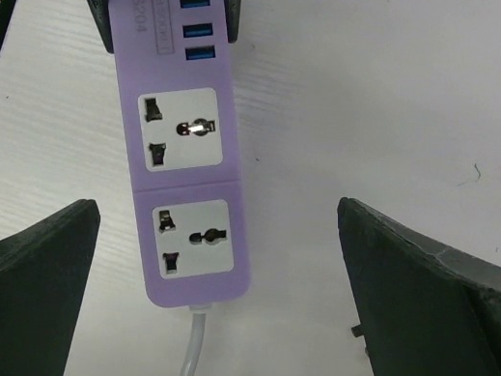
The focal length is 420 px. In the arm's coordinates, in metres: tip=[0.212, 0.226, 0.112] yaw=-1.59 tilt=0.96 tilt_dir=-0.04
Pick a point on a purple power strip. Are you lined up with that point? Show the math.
Purple power strip: at (184, 119)
Where the gripper would land if lowered straight down: (213, 203)
Error right in the picture: about -0.013 m
Error up in the picture: about 0.036 m
Picture right, in the arm's axes = (cos(yaw), sin(yaw)) = (cos(-1.59), sin(-1.59)) = (-0.019, -1.000)
Picture up, in the arm's axes = (-sin(yaw), cos(yaw)) = (1.000, -0.019)
Move = error right * picture right + error up * picture up = -0.013 * (-0.019, -1.000) + 0.036 * (1.000, -0.019) = (0.036, 0.012) m
New position = tip + move = (0.212, 0.226) + (0.036, 0.012) = (0.248, 0.238) m
Length of the move = sqrt(0.036^2 + 0.012^2) = 0.038 m
Lined up (within 0.02 m)? 0.038 >= 0.02, so no
